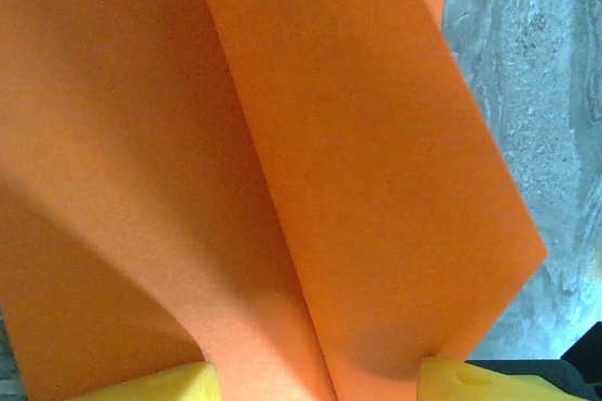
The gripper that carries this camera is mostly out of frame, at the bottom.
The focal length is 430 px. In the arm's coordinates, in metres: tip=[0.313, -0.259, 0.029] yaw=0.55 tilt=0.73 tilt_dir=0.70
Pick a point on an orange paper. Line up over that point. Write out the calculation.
Orange paper: at (128, 219)
Going straight down, the gripper lands at: (277, 353)
Gap right in the image ≈ -0.028 m
Gap up in the image ≈ 0.042 m
Image right, in the arm's axes = (cos(yaw), sin(yaw)) = (cos(0.55), sin(0.55)) = (0.853, 0.523)
Image up, in the arm's axes = (-sin(yaw), cos(yaw)) = (-0.523, 0.853)
Move = gap right × image right + gap up × image up = -0.028 × (0.853, 0.523) + 0.042 × (-0.523, 0.853) = (-0.046, 0.021) m
Target = tip + move = (0.313, -0.259) + (-0.046, 0.021) = (0.267, -0.238) m
Distance to move = √((-0.046)² + 0.021²) = 0.051 m
Already lined up (within 0.02 m)? 0.051 ≥ 0.02, so no
